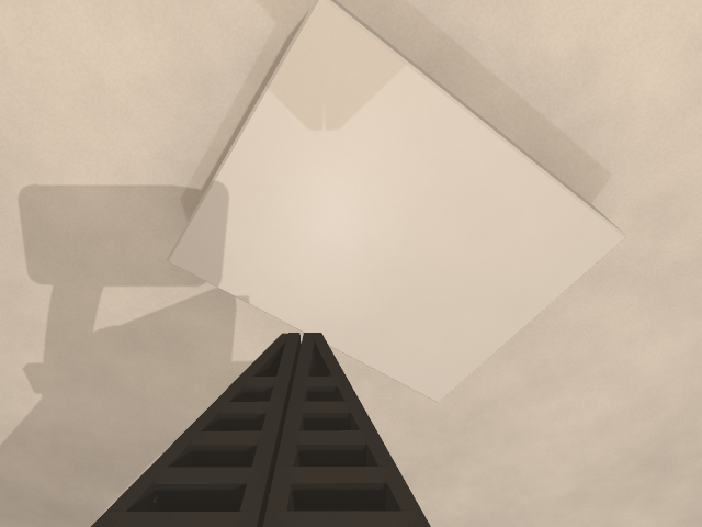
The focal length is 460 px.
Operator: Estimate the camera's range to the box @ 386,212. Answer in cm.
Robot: approximately 14cm
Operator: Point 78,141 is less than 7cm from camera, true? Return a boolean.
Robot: false
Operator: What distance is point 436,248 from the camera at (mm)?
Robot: approximately 143mm
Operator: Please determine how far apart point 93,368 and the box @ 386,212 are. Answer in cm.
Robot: approximately 15cm
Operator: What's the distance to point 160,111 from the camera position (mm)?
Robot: approximately 145mm
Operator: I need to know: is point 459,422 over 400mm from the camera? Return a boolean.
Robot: false
